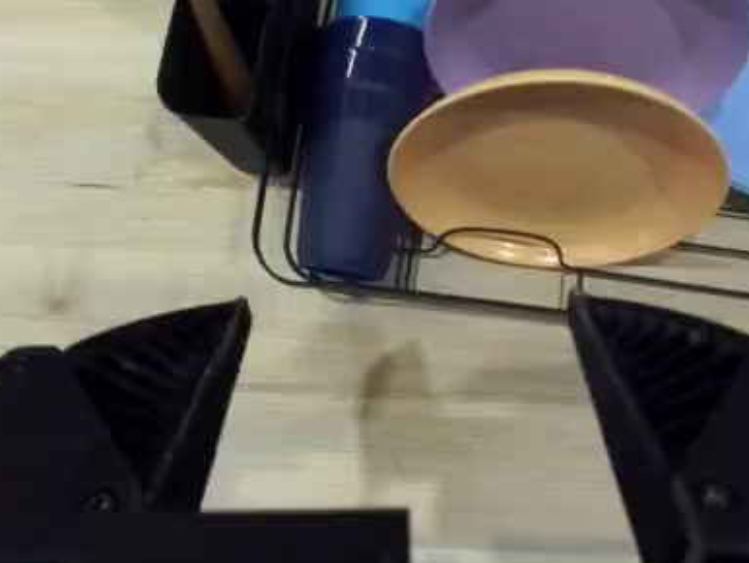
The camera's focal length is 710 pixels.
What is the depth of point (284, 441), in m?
0.448
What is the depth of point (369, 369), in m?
0.457
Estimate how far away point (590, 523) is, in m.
0.431
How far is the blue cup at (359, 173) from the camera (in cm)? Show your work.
Physical span ≈ 15.0 cm
Edge pixels: (343, 277), (385, 20)
Span in pixels = √((385 - 343)² + (277 - 20)²) = 260 px
Depth = focal length × physical span / span in pixels = 710 × 15.0 / 260 = 41.0 cm
